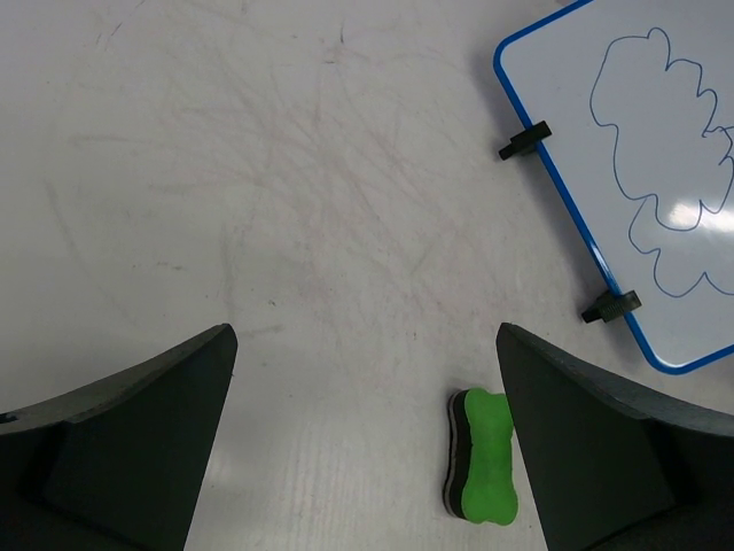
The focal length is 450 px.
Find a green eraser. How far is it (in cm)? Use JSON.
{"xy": [479, 494], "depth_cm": 23.9}
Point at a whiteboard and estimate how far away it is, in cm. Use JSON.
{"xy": [627, 79], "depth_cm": 34.7}
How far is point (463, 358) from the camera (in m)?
0.28
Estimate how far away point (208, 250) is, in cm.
23.0
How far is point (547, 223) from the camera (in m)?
0.36
